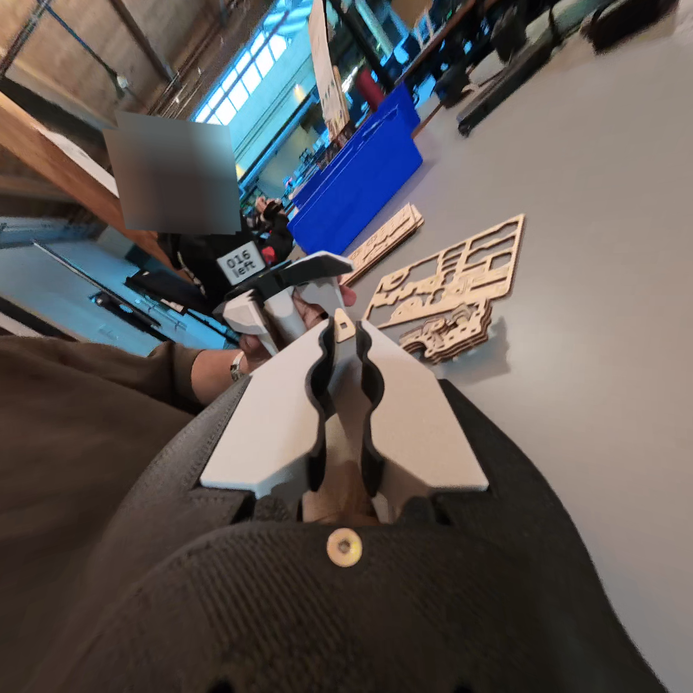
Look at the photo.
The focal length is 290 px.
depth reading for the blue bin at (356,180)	54 cm
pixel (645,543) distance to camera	10 cm
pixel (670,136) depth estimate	18 cm
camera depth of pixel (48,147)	144 cm
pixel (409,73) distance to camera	242 cm
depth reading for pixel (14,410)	23 cm
